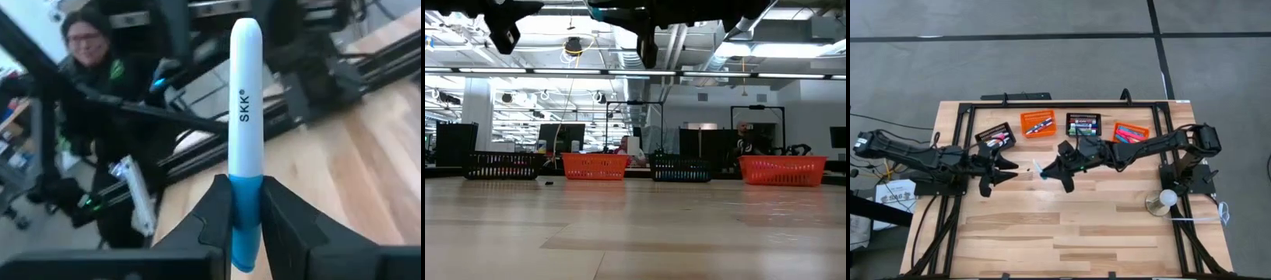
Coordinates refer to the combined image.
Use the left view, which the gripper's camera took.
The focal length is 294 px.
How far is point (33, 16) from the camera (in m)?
3.141
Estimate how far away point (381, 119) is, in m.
0.407
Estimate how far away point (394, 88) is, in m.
0.434
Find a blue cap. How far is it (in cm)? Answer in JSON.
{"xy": [245, 208], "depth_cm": 9.6}
